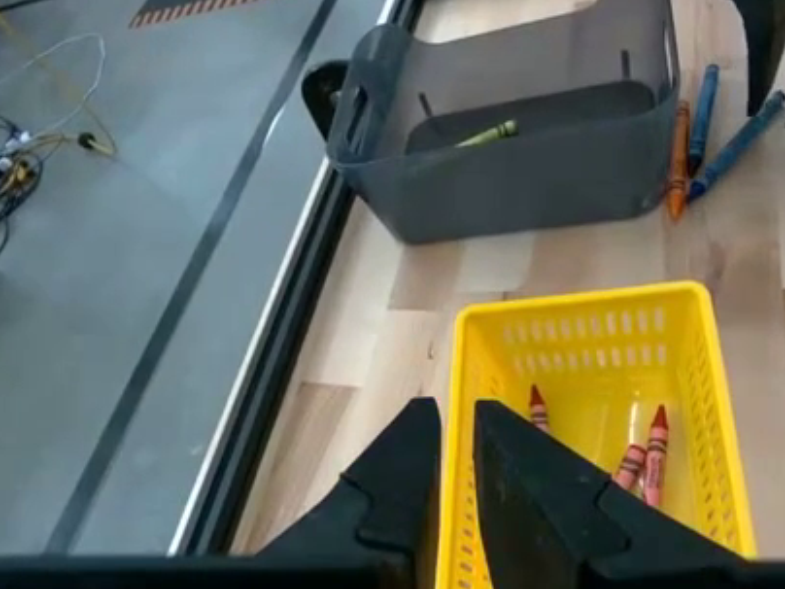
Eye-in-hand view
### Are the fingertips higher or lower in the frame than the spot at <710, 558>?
higher

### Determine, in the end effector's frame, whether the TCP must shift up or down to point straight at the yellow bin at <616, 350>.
down

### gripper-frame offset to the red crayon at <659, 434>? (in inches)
4.3 inches right, then 3.7 inches down, then 6.2 inches forward

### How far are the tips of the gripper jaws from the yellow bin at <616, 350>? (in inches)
around 8.7 inches

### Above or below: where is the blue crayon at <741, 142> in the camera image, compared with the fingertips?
above

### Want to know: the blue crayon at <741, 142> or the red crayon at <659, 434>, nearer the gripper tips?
the red crayon

